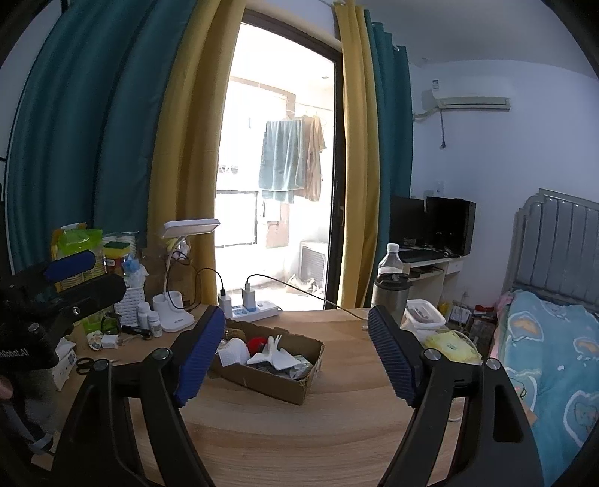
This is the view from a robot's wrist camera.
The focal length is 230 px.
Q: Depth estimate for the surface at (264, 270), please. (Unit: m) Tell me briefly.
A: Seen from the camera, the surface at (264, 270) lies at a depth of 2.389 meters.
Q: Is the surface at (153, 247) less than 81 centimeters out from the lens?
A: yes
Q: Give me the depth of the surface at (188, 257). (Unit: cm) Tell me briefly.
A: The depth of the surface at (188, 257) is 62.8 centimeters.
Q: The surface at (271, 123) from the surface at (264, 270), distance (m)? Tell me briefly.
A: As the crow flies, the surface at (271, 123) to the surface at (264, 270) is 1.451 meters.
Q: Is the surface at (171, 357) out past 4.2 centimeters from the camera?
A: yes
